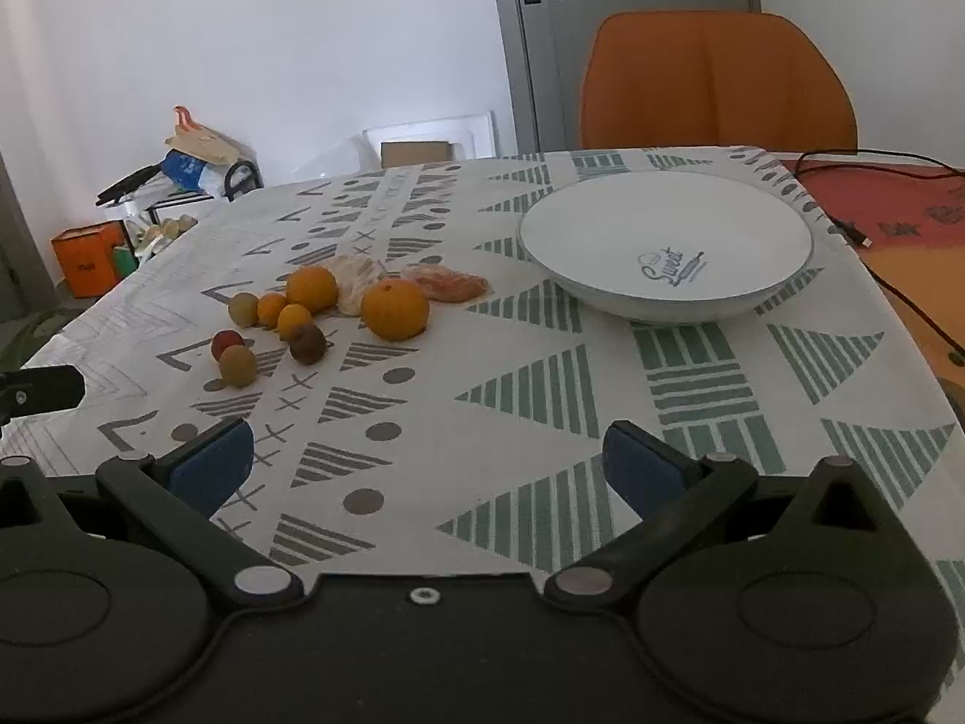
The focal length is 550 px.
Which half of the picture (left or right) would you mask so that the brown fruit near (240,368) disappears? left
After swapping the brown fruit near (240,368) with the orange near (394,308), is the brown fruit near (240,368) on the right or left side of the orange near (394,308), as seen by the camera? right
